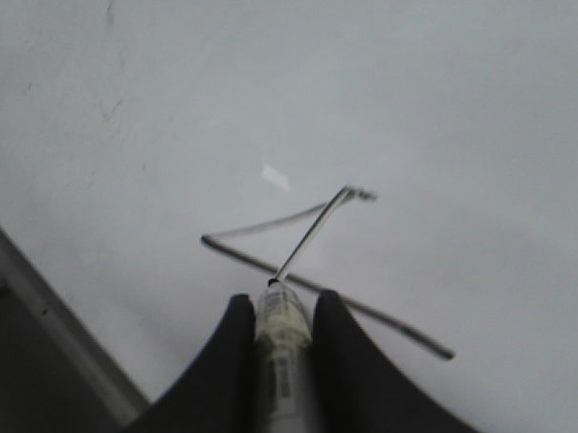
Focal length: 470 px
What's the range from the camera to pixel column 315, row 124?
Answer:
I'd say 0.175 m.
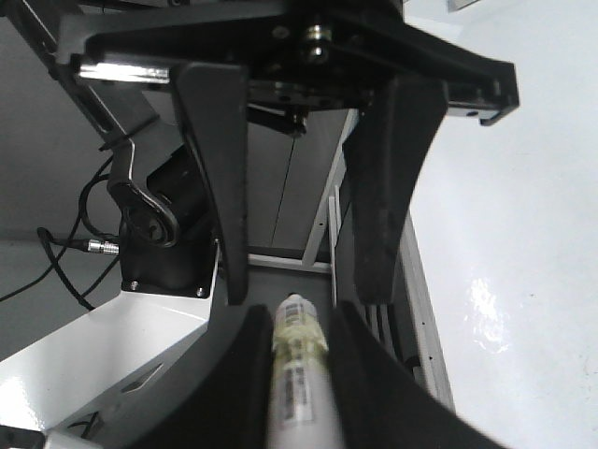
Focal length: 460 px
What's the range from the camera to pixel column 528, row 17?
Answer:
I'd say 0.590 m.
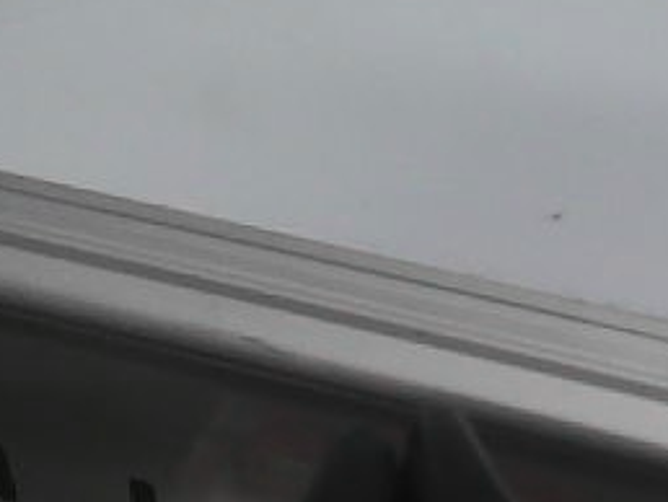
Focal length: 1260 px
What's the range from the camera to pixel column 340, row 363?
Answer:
I'd say 0.242 m.
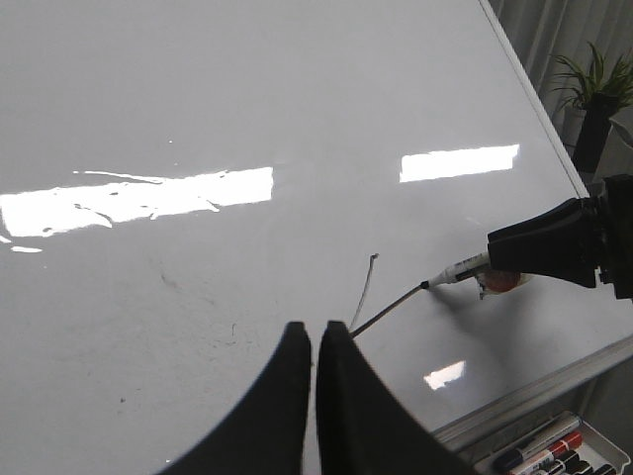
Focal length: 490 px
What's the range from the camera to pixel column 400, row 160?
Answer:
I'd say 0.449 m.
